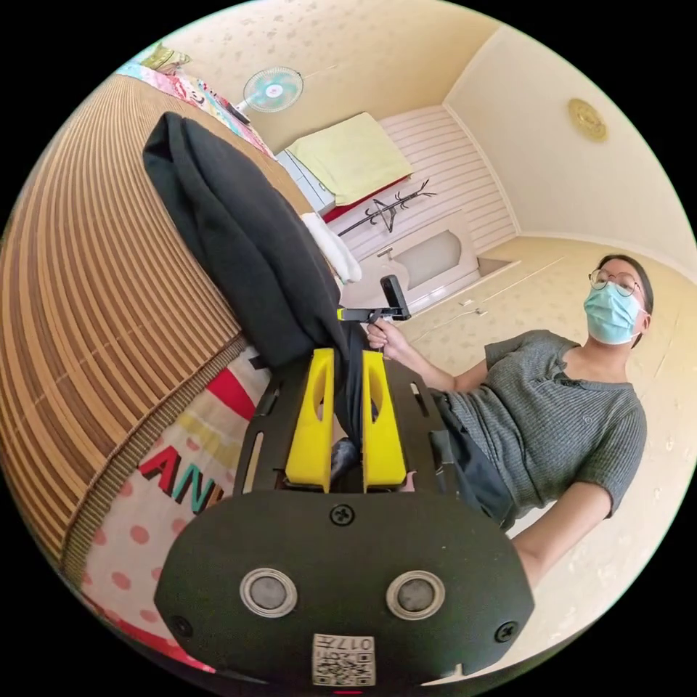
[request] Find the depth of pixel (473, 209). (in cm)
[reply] 230.5 cm
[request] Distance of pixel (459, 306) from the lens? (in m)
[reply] 1.810 m
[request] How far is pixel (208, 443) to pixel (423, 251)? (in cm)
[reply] 317.8 cm
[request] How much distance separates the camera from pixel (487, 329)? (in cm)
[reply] 130.5 cm
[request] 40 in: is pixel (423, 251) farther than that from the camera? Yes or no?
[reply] yes
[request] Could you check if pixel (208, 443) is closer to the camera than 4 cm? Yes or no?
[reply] no
